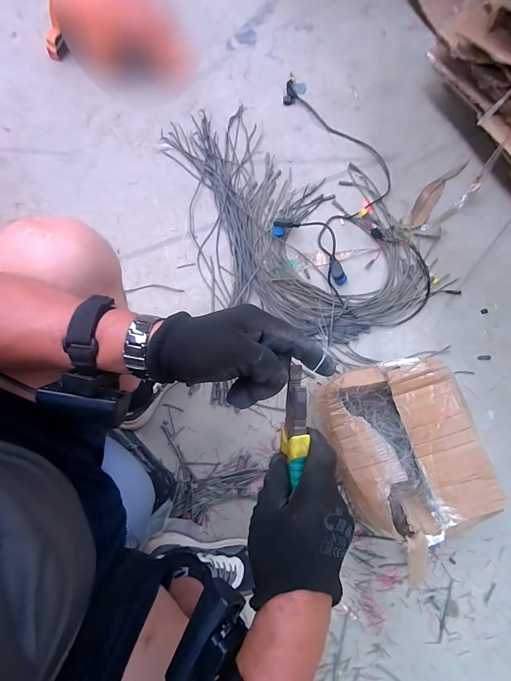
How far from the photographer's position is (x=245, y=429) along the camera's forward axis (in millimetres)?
688

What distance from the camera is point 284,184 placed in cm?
84.9

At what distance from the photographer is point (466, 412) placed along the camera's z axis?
1.829 feet

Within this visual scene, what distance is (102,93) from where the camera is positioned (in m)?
0.950

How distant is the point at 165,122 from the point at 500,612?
1.429 m

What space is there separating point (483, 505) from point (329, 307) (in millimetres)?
486

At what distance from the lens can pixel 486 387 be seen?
2.255 ft

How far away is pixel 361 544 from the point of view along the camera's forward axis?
625 mm

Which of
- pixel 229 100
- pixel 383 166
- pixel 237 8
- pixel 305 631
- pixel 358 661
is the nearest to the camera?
pixel 305 631

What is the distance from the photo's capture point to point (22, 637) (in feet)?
0.697

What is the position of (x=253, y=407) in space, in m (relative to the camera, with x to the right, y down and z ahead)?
(-0.004, 0.159, 0.702)

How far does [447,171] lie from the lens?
82.9cm

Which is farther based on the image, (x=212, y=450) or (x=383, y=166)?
(x=383, y=166)

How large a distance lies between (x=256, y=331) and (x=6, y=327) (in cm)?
20.0

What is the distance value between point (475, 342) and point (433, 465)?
34.0 centimetres

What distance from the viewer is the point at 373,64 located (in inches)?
37.59

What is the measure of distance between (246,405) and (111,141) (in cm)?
97.7

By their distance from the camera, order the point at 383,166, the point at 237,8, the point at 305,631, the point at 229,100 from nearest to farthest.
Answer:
the point at 305,631 < the point at 383,166 < the point at 229,100 < the point at 237,8

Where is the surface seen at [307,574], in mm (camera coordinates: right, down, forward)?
(38, 169, 209)

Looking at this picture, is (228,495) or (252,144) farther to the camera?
(252,144)

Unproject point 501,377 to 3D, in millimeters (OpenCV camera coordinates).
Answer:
(571, 87, 694)

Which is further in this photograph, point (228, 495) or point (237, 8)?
point (237, 8)

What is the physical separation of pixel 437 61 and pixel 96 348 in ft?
3.585
